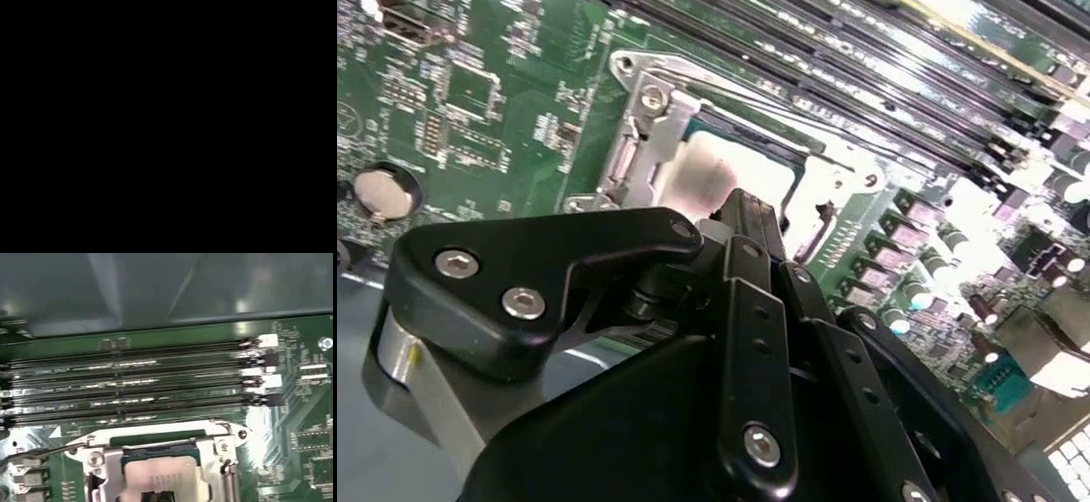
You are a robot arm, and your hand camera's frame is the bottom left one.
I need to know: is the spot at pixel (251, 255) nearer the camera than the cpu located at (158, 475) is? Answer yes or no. Yes
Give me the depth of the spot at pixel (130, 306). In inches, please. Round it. 5in
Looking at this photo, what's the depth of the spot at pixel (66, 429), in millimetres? 176mm
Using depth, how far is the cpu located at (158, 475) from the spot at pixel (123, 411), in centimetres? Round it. 4cm
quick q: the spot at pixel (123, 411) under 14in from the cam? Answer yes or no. Yes
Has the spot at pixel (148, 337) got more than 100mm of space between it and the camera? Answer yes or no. Yes
